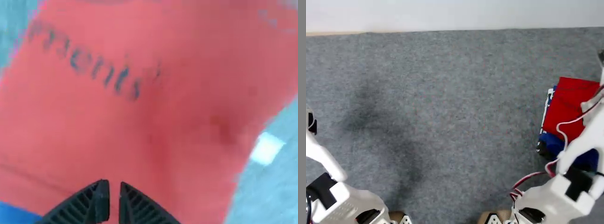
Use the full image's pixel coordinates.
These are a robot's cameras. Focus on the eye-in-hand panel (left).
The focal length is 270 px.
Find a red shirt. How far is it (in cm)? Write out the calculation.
Position in the image: (129, 120)
Edge pixels: (16, 54), (253, 144)
Apparent size = sqrt((253 - 16)^2 + (144 - 54)^2) = 254 px
Real size: about 21.8 cm
Depth = focal length * real size / apparent size = 270 * 21.8 / 254 = 23.2 cm
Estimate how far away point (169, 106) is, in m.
0.232
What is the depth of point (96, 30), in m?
0.213
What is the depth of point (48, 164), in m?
0.216
